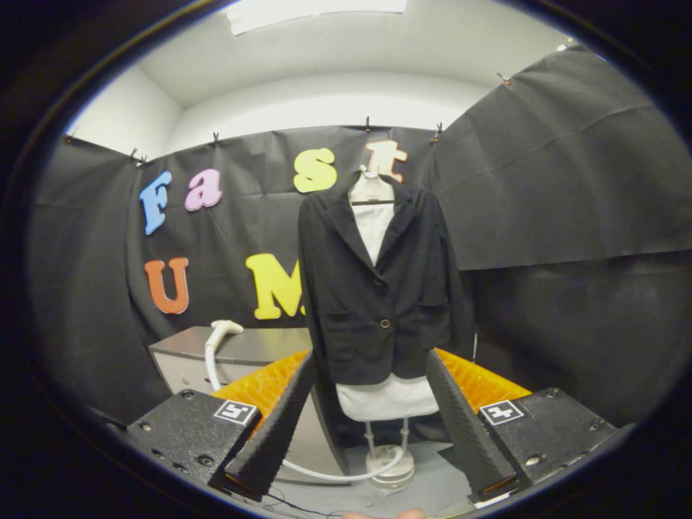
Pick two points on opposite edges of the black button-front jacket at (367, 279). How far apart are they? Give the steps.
True size ~ 42.3 cm
Opposite edges: (303, 295), (453, 258)
Size in the image = sqrt((453 - 303)**2 + (295 - 258)**2) = 154 px
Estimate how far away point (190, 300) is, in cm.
77.1
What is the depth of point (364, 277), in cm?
57.3
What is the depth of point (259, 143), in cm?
83.5
